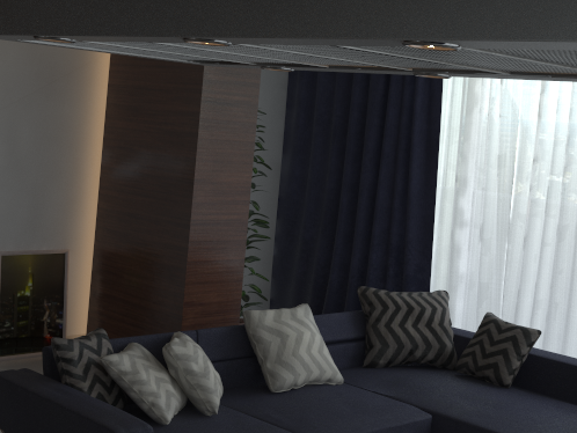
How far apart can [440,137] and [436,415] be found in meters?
2.45

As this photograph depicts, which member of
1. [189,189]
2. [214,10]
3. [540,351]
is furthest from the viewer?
[189,189]

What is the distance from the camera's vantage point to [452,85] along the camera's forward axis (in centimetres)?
699

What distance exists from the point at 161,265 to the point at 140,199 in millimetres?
480

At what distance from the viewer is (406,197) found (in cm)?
730

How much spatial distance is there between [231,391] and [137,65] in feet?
8.16

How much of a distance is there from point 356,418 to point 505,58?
4.13m

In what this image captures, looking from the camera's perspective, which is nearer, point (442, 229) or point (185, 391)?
point (185, 391)

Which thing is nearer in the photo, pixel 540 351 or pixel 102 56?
pixel 540 351

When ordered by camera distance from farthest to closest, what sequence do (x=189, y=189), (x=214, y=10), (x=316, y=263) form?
(x=316, y=263) → (x=189, y=189) → (x=214, y=10)

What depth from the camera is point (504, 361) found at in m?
5.72

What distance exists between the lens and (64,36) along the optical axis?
1.29 meters

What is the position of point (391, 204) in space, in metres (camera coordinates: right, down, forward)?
(0.74, -0.09, 7.36)

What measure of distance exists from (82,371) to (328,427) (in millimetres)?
1138

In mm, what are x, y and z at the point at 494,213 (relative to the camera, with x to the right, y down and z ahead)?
(1376, -15, 6788)

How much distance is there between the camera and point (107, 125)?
7072 mm

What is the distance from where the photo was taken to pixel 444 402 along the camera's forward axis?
210 inches

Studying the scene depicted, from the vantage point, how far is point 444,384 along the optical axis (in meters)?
5.60

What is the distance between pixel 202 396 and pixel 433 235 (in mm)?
2795

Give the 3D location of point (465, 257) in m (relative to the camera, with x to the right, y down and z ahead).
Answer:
(1.21, 0.28, 6.98)

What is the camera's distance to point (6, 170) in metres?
6.81

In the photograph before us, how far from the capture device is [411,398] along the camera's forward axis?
5406 millimetres

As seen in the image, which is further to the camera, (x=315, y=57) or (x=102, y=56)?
(x=102, y=56)
